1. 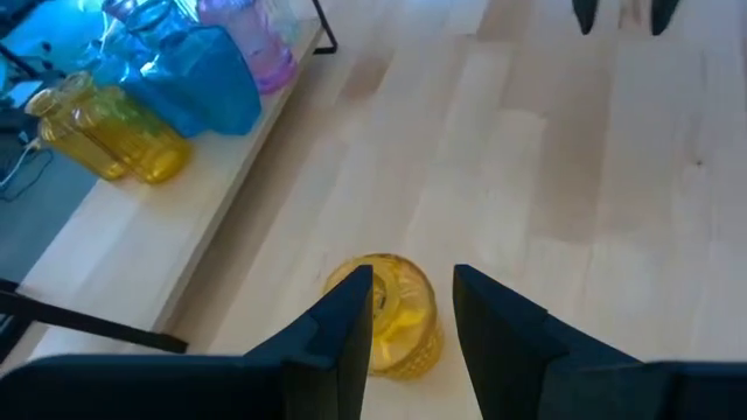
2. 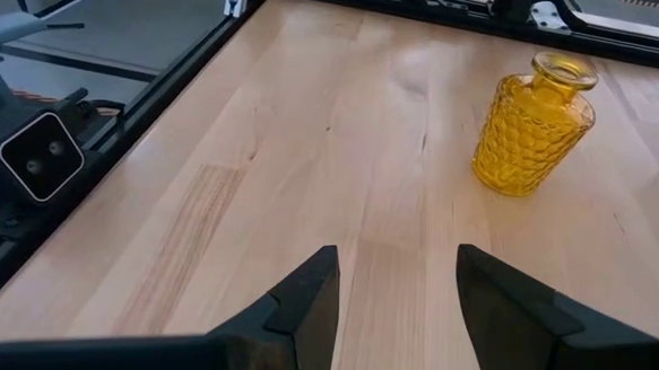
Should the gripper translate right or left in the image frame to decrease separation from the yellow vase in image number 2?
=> right
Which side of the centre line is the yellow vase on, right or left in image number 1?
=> left
